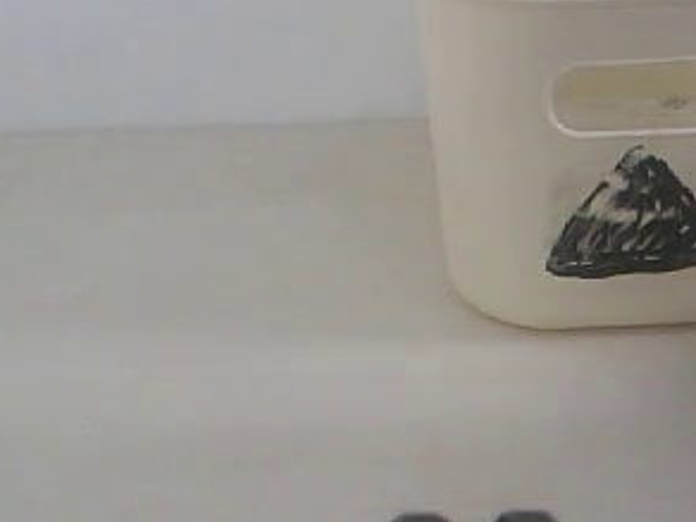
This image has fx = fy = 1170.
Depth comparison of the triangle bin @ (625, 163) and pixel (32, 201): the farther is pixel (32, 201).
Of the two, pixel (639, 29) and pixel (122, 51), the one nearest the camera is pixel (639, 29).
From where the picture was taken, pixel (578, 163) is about 430 millimetres away.
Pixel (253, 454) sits 433 millimetres from the camera.
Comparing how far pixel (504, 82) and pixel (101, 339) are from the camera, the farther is pixel (101, 339).
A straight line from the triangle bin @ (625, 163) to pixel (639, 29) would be 54 millimetres long.
